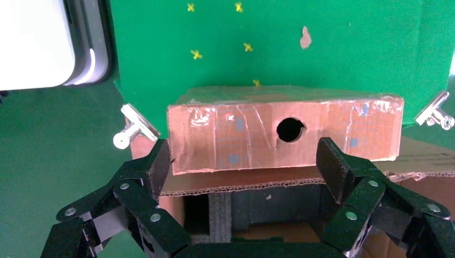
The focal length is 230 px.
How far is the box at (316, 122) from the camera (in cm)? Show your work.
Actual span ≈ 17.2 cm
Edges: (169, 132), (401, 117)
Span in pixels = √((401 − 169)² + (132 − 117)²) = 232 px
Distance = focal length × actual span ÷ span in pixels = 230 × 17.2 ÷ 232 = 17.1 cm
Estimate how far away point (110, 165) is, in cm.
42.8
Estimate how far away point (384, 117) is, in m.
0.174
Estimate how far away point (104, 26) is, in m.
0.362
